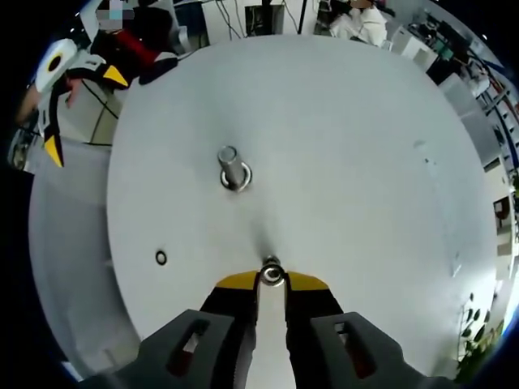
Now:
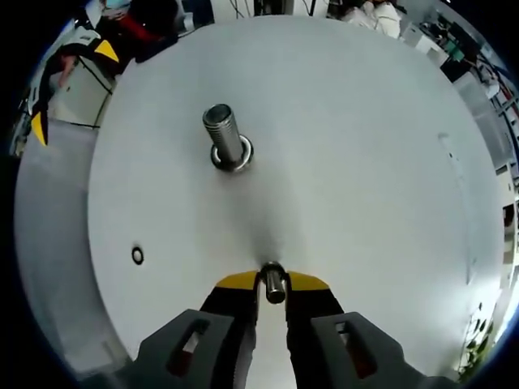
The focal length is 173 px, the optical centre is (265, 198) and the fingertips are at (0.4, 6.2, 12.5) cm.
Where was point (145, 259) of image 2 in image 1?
[168, 260]
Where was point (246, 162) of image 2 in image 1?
[247, 183]
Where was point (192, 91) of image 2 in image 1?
[196, 117]
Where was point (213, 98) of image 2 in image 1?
[215, 126]
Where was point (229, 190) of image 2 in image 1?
[234, 204]
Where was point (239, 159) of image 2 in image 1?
[242, 181]
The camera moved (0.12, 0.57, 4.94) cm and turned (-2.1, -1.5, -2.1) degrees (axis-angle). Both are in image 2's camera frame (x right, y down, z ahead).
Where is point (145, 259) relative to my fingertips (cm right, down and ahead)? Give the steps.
Match in image 1: (168, 260)
Lens distortion: too large to triangulate
Depth ≈ 13.4 cm
Right of the camera ≈ -12.0 cm
Down from the camera ≈ 6.1 cm
Offset = (right, down, depth) - fingertips = (-12.0, 6.1, 13.4) - (0.4, 6.2, 12.5) = (-12.4, -0.1, 0.9) cm
Between the fingers? no
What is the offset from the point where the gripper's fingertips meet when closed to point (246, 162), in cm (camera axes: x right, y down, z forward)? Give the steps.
Match in image 1: (247, 183)
Lens distortion: too large to triangulate
Depth ≈ 13.7 cm
Right of the camera = (x - centre x) × depth / focal length = (246 - 265) × 13.7 / 173 = -1.5 cm
Down from the camera = (y - centre y) × depth / focal length = (162 - 198) × 13.7 / 173 = -2.9 cm
Offset = (right, down, depth) - fingertips = (-1.5, -2.9, 13.7) - (0.4, 6.2, 12.5) = (-1.9, -9.1, 1.2) cm
Between the fingers? no
